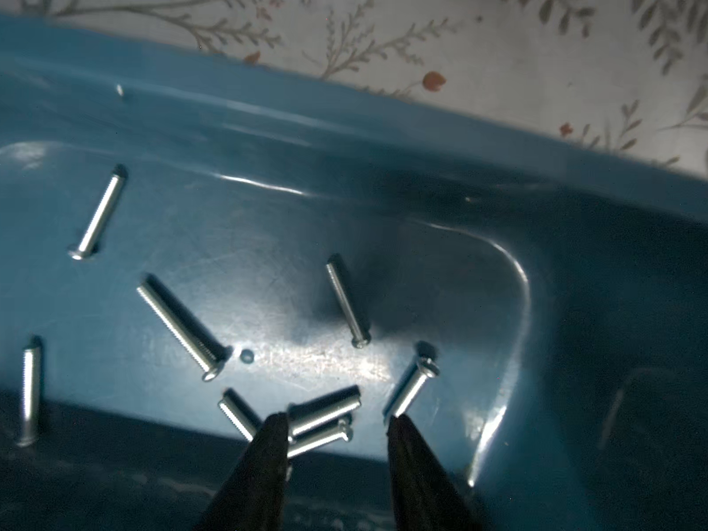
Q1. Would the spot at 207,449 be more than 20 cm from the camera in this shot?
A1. Nope

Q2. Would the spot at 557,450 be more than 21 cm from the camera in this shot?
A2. Nope

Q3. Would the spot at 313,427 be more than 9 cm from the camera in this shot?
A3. Yep

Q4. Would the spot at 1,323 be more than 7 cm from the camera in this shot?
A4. Yep

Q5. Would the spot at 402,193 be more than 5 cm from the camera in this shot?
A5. Yep

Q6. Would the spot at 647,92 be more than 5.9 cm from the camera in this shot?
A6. Yep

